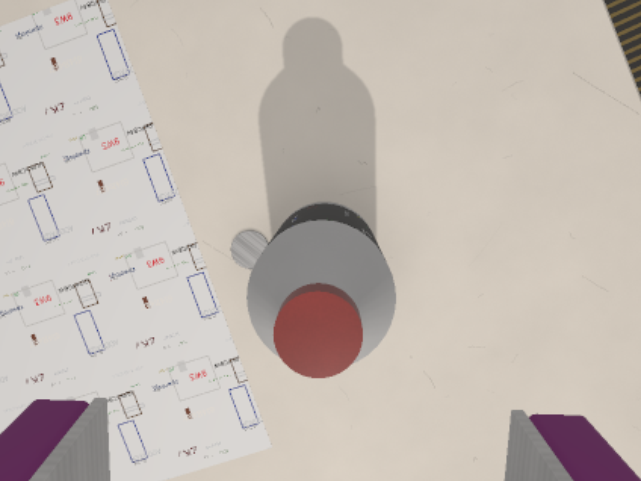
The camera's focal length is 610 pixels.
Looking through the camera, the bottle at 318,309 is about 20.3 cm away.
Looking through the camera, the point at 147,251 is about 37.4 cm away.
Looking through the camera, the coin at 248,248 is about 37.1 cm away.
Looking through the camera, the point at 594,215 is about 36.6 cm away.
